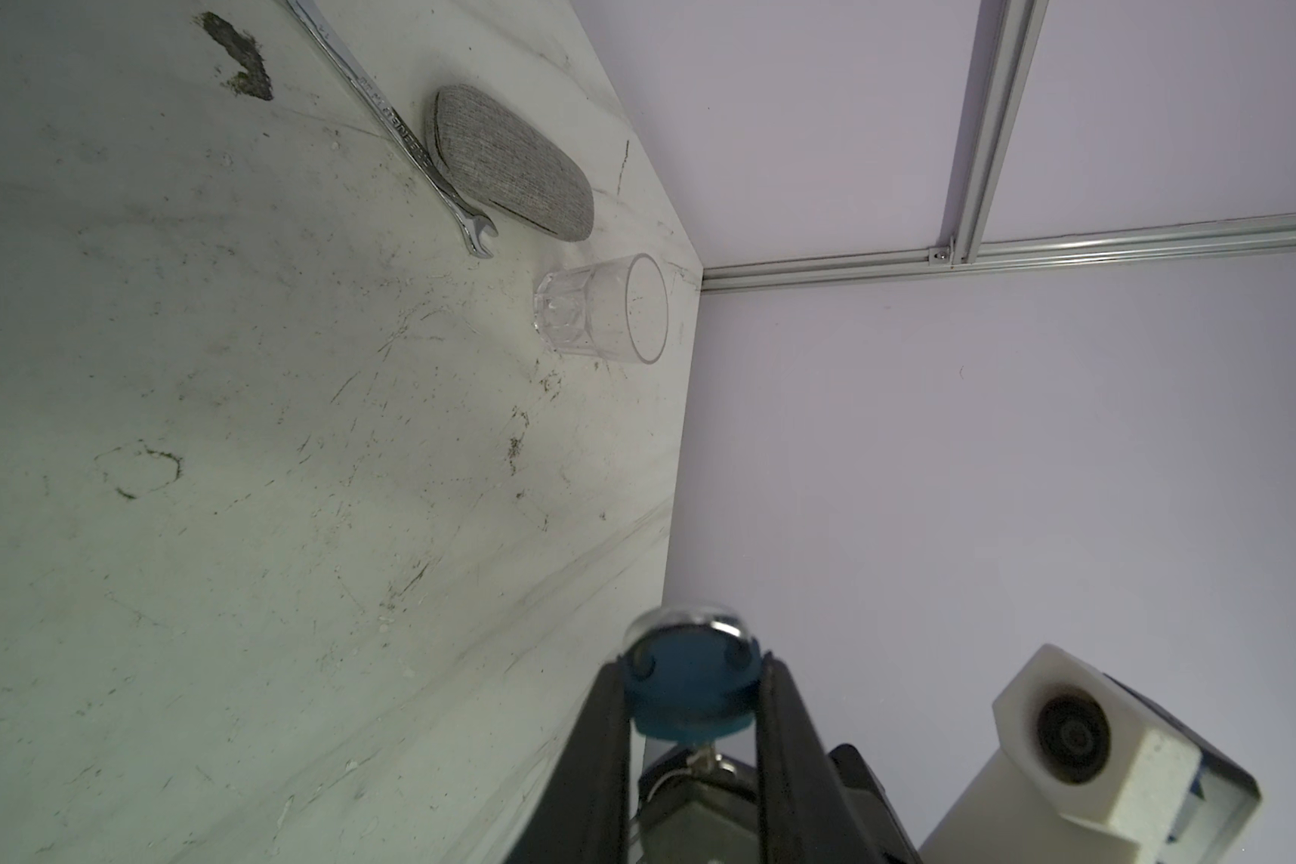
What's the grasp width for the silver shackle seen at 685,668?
0.024 m
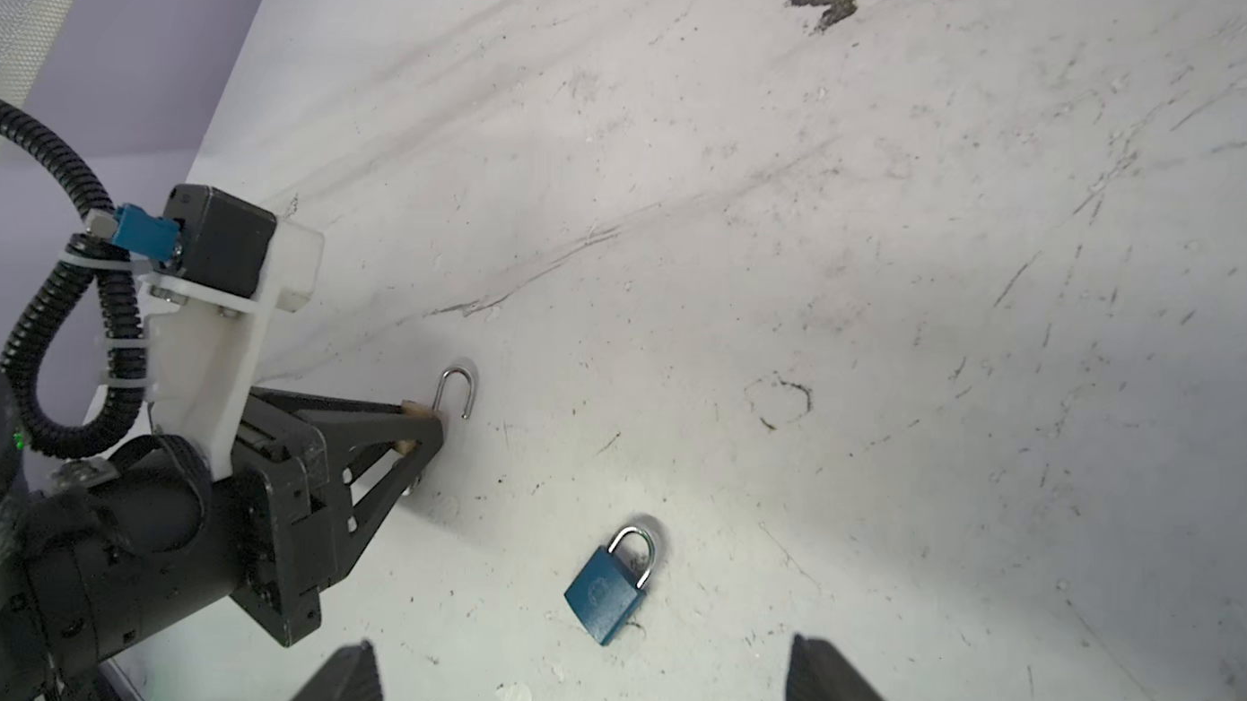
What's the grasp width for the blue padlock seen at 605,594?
0.025 m
